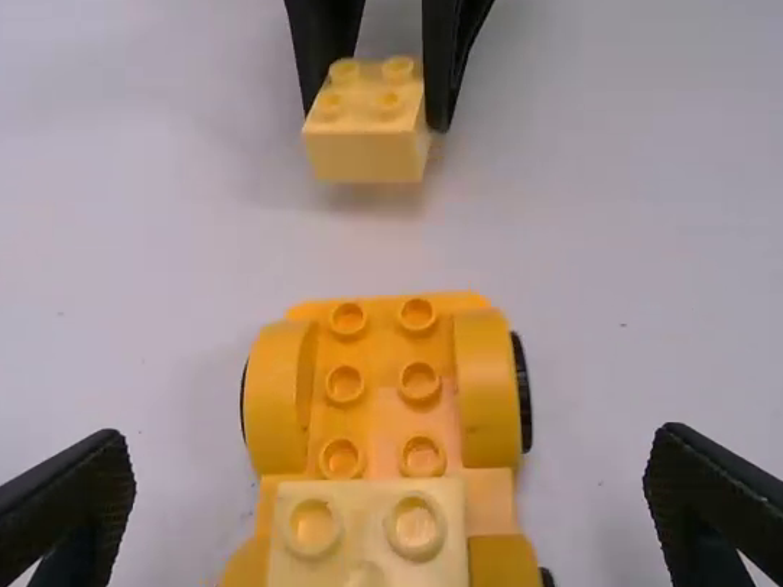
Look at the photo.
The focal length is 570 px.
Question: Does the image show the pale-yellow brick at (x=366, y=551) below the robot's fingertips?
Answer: yes

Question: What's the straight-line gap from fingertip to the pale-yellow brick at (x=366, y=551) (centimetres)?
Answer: roughly 1.5 cm

